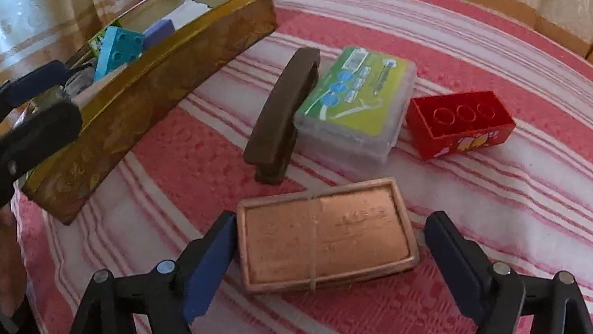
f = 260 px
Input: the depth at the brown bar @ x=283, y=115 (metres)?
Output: 0.132 metres
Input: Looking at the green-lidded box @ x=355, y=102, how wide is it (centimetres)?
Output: 5.2 centimetres
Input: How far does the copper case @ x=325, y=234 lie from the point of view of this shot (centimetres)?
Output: 10.0 centimetres
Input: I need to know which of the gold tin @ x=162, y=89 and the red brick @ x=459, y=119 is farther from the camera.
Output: the gold tin
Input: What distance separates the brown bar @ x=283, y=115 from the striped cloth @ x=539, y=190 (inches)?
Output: 6.4 inches
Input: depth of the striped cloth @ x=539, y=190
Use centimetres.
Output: 12.2 centimetres
